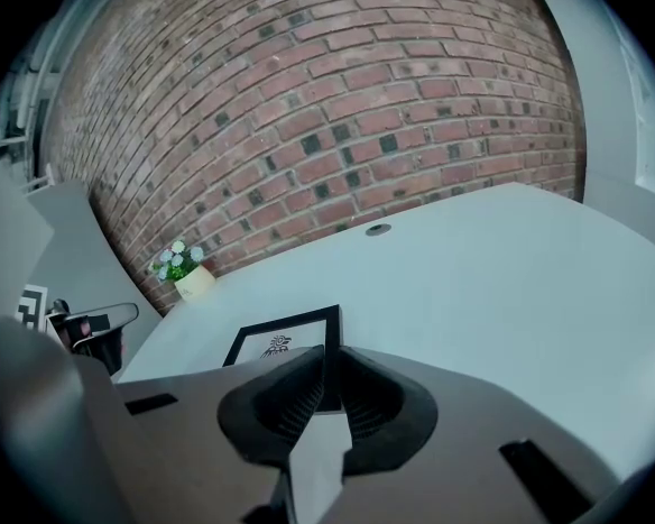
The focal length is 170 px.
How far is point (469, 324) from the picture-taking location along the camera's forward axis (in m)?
0.127

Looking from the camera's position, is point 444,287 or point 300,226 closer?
point 444,287

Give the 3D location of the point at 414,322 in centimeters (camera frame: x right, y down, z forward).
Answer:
(9.0, 6.2, 15.7)

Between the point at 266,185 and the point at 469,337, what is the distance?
0.493 metres

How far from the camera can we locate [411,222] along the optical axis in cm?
33.8

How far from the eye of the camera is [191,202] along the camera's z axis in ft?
1.423

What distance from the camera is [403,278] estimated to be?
21.6 cm

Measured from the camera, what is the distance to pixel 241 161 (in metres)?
0.381

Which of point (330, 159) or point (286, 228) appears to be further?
point (286, 228)

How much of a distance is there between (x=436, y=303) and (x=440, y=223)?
0.659 ft

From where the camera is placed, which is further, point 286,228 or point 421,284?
point 286,228

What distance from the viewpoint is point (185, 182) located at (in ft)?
1.318

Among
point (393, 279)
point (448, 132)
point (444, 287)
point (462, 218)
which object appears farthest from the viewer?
point (448, 132)

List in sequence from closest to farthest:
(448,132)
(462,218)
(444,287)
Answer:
(444,287) < (462,218) < (448,132)

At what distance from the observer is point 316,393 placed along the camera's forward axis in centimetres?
9.6

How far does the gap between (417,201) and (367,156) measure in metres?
0.179

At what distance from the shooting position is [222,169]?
1.281 feet

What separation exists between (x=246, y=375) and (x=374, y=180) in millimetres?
447

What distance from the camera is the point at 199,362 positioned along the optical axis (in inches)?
8.63

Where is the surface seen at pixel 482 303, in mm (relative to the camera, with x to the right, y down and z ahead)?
(162, 43, 136)

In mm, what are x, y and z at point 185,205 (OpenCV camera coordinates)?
(-450, -179, 439)

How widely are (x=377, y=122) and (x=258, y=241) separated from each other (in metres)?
0.451

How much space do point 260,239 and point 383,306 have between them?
1.373ft
